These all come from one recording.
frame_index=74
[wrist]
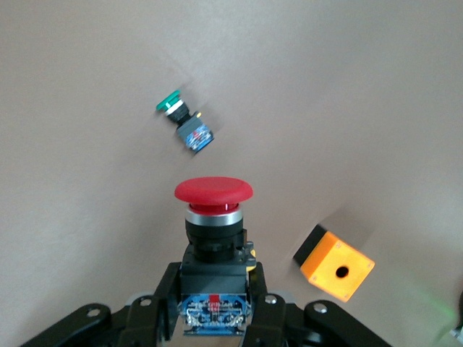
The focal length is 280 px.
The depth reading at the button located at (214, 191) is 5.3 inches.
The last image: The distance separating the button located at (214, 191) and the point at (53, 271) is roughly 15.2 inches.
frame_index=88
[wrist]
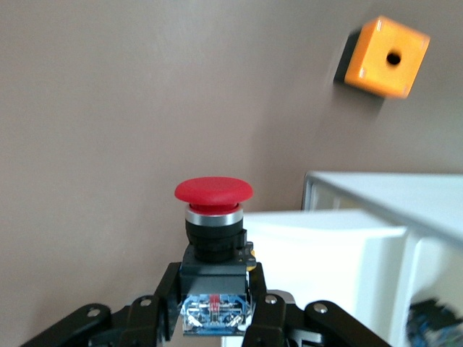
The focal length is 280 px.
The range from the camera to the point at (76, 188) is 15.2 inches.
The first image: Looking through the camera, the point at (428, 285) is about 20.5 inches away.
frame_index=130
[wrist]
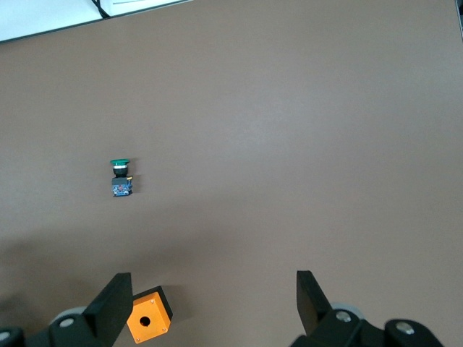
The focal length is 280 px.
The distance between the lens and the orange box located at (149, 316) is 22.8 inches.
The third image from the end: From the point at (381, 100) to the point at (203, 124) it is 10.6 inches.
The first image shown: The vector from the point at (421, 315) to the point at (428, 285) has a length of 2.6 inches.
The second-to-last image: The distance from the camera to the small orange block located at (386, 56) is 13.6 inches.
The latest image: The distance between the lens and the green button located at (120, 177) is 23.5 inches.
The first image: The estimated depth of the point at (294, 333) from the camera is 4.1 inches.
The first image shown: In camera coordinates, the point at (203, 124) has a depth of 15.1 inches.
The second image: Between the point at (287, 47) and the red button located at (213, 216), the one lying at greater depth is the point at (287, 47).
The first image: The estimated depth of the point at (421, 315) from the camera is 21.1 inches.
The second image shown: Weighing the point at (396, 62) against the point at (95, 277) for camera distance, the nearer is the point at (396, 62).
